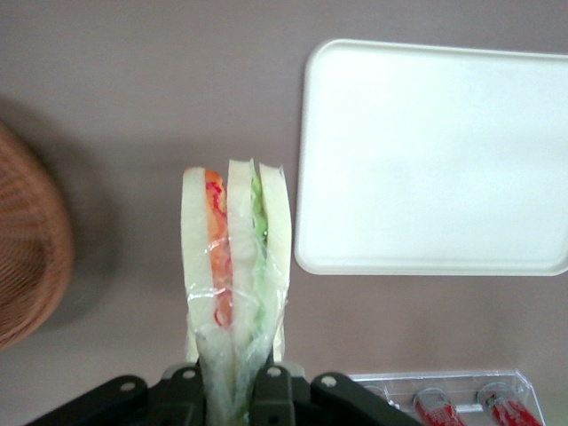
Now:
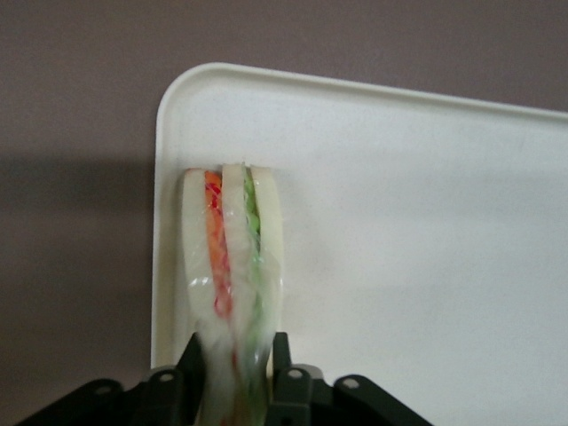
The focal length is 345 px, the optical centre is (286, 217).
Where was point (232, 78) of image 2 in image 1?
[349, 50]
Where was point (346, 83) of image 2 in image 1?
[410, 49]
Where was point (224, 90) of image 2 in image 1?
[345, 56]
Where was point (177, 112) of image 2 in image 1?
[321, 69]
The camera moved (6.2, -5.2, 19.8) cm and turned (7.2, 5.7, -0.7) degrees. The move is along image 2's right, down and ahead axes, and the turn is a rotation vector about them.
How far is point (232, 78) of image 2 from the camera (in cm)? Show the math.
In image 1: (349, 50)
Lens distortion: small
Corrected for the turn = (349, 50) rotated by (-7.2, -5.7, 0.7) degrees = (313, 103)
Parallax in x = 313 - 232 = 81 px
Pixels from centre = 313 - 286 = 27 px
Depth = (focal length · move right - pixels from centre · move ahead) / parallax = (345 · 6.2 - 27 · 19.8) / 81 = (2139 - 534.6) / 81 = 1604.4 / 81 = 19.8 cm
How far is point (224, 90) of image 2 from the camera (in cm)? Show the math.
In image 1: (345, 56)
Lens distortion: small
Corrected for the turn = (345, 56) rotated by (-7.2, -5.7, 0.7) degrees = (310, 108)
Parallax in x = 310 - 224 = 86 px
Pixels from centre = 310 - 286 = 24 px
Depth = (focal length · move right - pixels from centre · move ahead) / parallax = (345 · 6.2 - 24 · 19.8) / 86 = (2139 - 475.2) / 86 = 1663.8 / 86 = 19.3 cm
